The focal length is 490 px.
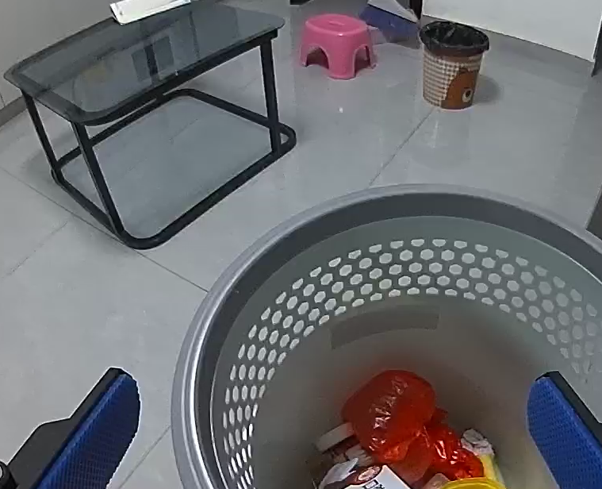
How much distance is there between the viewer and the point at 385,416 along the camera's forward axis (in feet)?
1.162

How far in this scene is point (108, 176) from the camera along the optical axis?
1.541 metres

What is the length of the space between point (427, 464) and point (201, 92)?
178.7 cm

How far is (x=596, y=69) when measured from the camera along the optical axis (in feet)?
6.417

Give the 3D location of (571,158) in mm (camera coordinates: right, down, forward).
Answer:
(930, -298, 1476)

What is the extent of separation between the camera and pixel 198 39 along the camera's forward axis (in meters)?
1.243

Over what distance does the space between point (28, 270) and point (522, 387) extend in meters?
1.340

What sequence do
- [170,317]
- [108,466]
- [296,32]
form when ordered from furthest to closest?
[296,32]
[170,317]
[108,466]

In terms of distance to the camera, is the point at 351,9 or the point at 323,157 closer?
the point at 323,157

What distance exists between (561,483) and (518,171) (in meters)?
1.522

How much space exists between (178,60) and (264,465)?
1095mm

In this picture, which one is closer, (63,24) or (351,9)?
(63,24)

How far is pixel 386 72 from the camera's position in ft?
6.342

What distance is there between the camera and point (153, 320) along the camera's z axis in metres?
1.131

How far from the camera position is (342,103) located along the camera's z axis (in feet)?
5.796

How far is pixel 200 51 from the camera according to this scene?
3.875 feet

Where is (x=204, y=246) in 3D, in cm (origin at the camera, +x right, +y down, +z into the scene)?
(-26.0, 0.6, 129.0)
